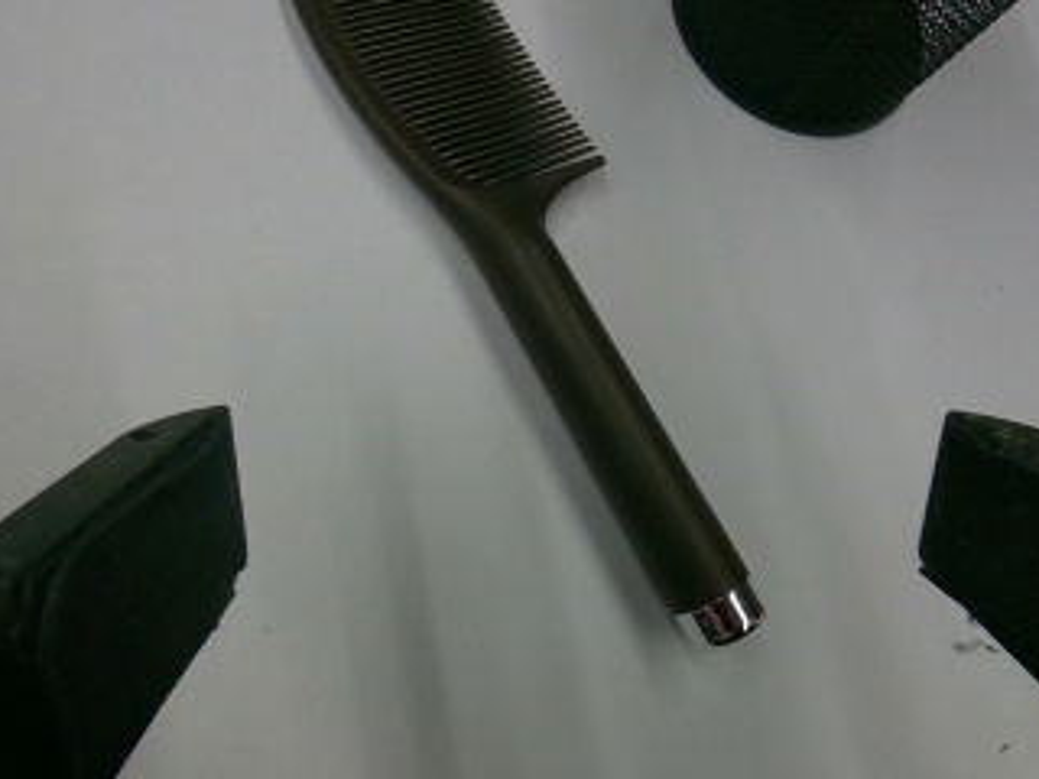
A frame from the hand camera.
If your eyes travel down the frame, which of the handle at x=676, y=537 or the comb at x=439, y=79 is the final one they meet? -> The handle
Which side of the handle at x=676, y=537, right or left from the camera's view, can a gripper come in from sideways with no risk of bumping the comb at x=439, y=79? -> Right
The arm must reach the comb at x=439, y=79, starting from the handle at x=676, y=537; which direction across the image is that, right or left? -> Left
